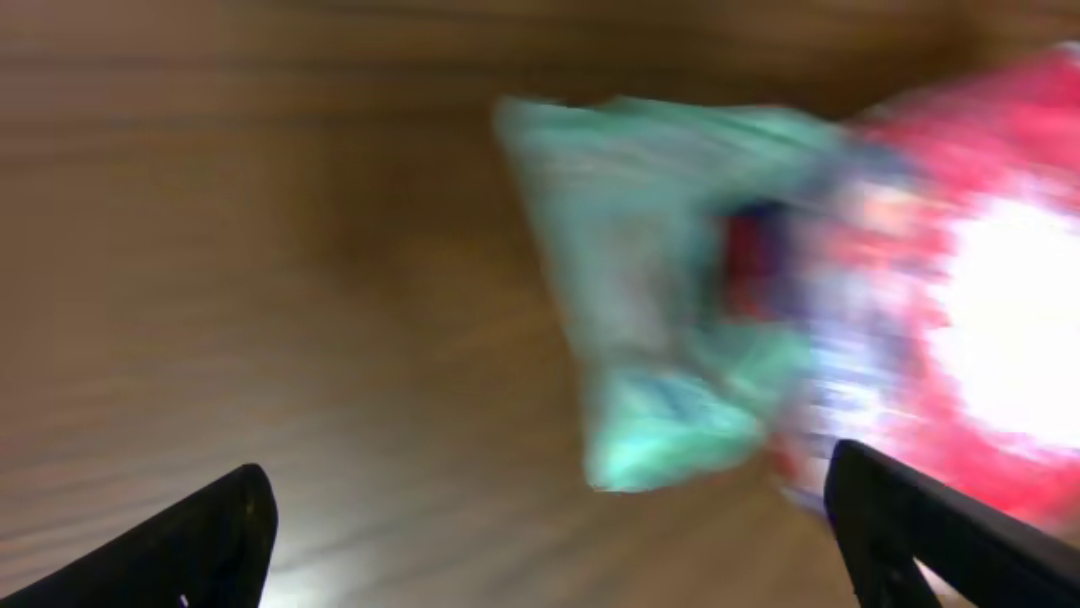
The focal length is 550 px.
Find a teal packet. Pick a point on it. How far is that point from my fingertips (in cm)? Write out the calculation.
Where the fingertips would meet: pixel (533, 503), depth ≈ 9.5 cm
Teal packet: pixel (635, 168), depth ≈ 18.7 cm
Ahead = object depth - fingertip depth = 18.7 - 9.5 = 9.2 cm
Right of the fingertips ≈ 3.4 cm
Down from the fingertips ≈ -8.0 cm
Total distance = √(ahead² + right² + down²) = √(9.2² + 3.4² + (-8.0)²) = 12.7 cm
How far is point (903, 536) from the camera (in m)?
0.076
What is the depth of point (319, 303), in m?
0.168
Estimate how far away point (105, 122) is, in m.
0.153
